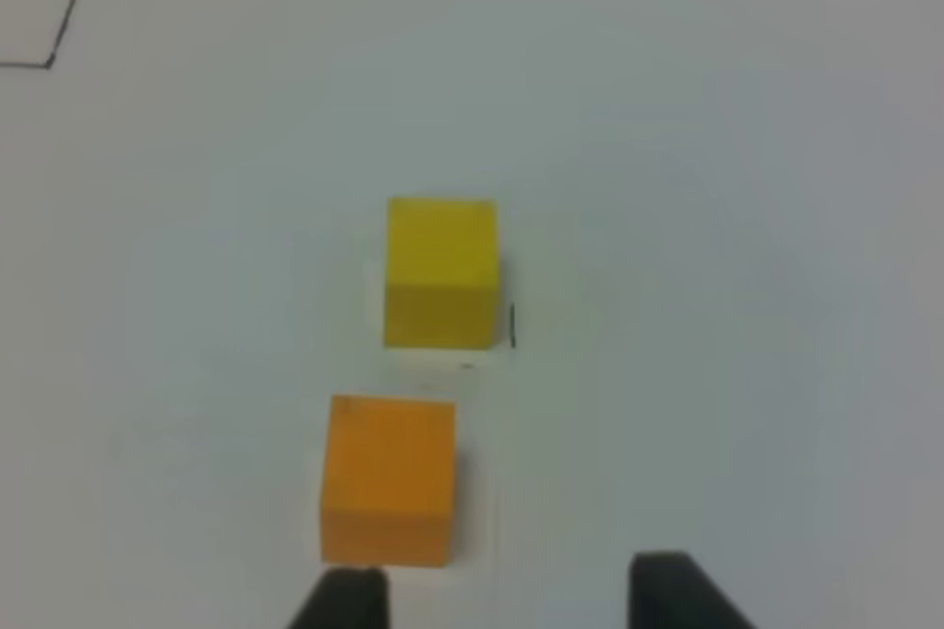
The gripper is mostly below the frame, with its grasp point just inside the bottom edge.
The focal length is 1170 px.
**Question:** left/right distance from the fingertips to the orange block seen at (387, 494)
(Unit: centimeters) Format: JSON Use signs: + is left.
**Answer:** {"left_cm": 1.8}

**Question:** Is the gripper pointing at the yellow cube tightly enough, meaning within 4 centimetres? Format: JSON
**Answer:** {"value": false}

**Question:** Would moving the gripper 10 centimetres in its pointing direction leave it still before the orange block seen at (387, 494)? Format: JSON
**Answer:** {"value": true}

**Question:** How far ahead of the fingertips is the yellow cube, measured along the gripper's pointing direction in centimeters? Format: JSON
**Answer:** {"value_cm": 29.0}

